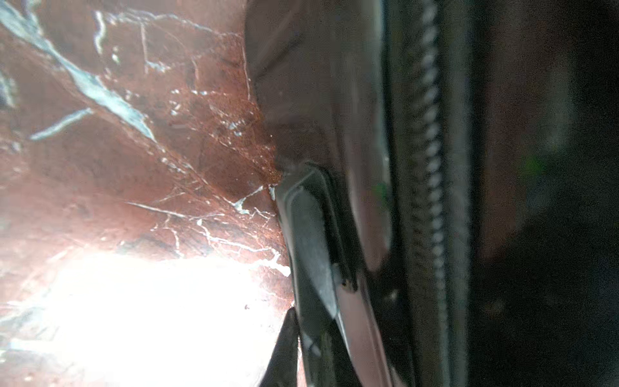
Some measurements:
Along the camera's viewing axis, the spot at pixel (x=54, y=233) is 9.2 centimeters out.
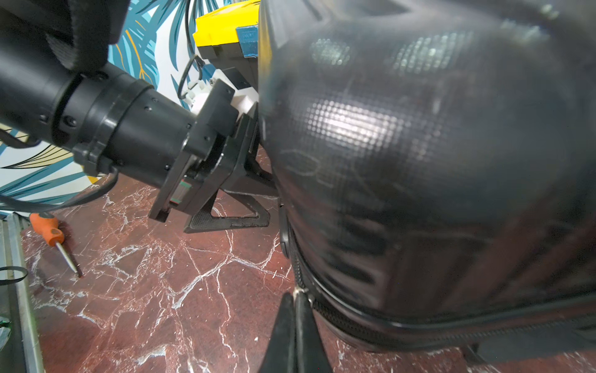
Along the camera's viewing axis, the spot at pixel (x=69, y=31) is 9.4 centimeters out.
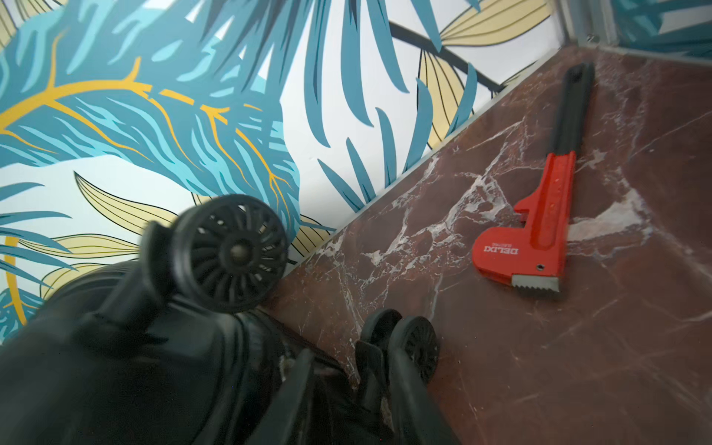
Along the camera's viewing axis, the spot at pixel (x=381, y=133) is 37.4 centimeters out.
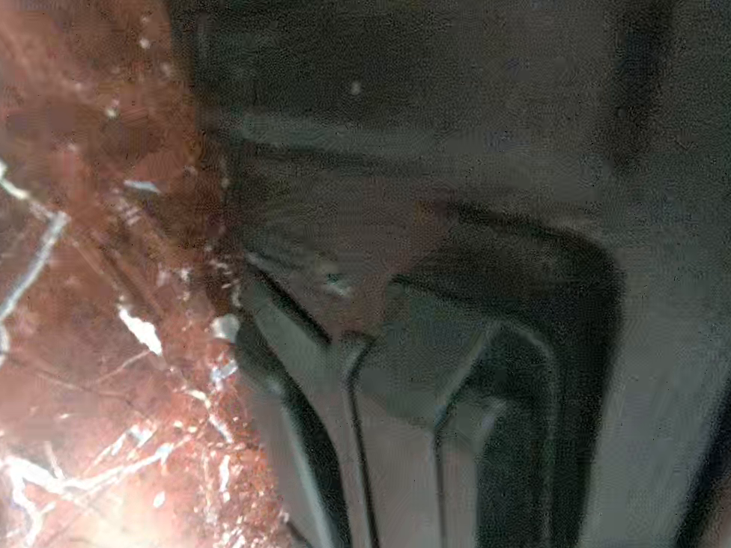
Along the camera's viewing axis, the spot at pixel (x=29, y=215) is 8.3 centimeters out.
